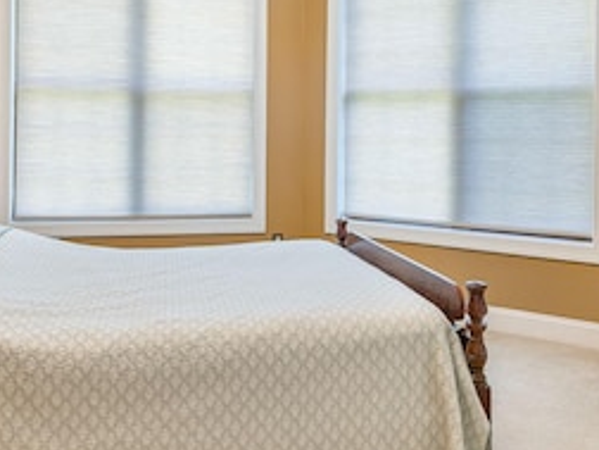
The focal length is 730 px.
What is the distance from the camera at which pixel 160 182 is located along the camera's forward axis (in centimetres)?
469

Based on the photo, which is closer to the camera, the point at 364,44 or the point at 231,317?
the point at 231,317

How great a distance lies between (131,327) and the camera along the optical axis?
6.91 ft

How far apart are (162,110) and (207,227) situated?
2.64ft

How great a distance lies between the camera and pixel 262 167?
15.7 feet

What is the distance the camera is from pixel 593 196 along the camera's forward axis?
3931mm

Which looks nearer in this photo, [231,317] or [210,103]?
[231,317]

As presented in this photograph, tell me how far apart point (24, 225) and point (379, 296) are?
9.47 ft

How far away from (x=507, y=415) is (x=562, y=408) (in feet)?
0.85

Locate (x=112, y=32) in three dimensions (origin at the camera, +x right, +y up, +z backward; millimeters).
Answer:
(-1188, 1230, -4486)

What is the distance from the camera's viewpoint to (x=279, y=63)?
15.5ft

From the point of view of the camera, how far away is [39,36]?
4.39m

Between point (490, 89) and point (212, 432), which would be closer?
point (212, 432)

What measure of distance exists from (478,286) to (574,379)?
5.37 ft

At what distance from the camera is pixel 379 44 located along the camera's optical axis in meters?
4.52

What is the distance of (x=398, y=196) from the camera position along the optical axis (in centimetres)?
461

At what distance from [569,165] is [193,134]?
227 cm

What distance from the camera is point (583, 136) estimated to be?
3.95 metres

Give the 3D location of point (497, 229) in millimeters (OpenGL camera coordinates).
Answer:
(1135, -5, -4276)

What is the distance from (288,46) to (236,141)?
72 centimetres

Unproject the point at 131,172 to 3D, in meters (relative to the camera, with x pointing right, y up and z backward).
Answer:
(-1.07, 0.35, -4.64)
